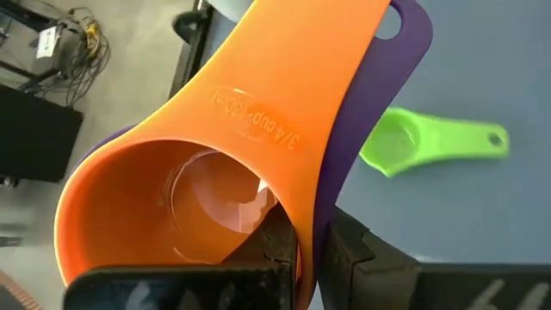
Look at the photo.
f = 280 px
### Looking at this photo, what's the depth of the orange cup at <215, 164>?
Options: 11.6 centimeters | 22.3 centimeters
11.6 centimeters

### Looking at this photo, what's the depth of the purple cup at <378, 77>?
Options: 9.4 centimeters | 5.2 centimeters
9.4 centimeters

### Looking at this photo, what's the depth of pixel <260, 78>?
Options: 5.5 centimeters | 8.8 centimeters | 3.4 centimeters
8.8 centimeters

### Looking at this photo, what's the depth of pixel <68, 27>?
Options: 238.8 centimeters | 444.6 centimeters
238.8 centimeters

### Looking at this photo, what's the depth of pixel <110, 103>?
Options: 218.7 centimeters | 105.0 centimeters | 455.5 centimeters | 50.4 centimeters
218.7 centimeters

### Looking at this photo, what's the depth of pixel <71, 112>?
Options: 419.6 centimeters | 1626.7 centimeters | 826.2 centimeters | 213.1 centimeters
213.1 centimeters

